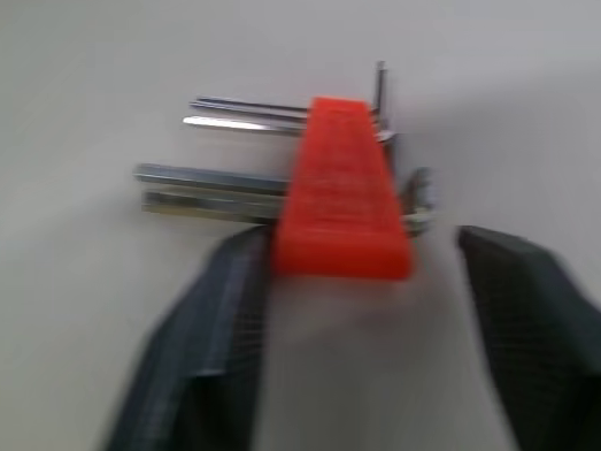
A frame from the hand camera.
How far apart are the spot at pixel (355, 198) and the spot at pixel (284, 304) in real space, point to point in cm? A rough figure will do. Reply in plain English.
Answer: About 3 cm, straight-line.
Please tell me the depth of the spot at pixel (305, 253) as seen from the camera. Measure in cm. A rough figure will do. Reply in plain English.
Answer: 9 cm.
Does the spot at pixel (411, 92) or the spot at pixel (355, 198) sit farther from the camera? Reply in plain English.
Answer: Farther: the spot at pixel (411, 92)
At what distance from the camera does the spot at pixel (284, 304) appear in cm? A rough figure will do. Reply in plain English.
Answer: Depth: 9 cm.
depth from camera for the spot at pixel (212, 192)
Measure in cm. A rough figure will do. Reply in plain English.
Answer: Around 10 cm.
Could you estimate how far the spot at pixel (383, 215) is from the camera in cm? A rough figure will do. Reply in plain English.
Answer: That's 10 cm.
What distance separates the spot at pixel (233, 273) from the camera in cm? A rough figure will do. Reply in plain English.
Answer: About 8 cm.
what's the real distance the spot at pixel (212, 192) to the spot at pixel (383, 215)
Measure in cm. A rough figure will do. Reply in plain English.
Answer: roughly 4 cm
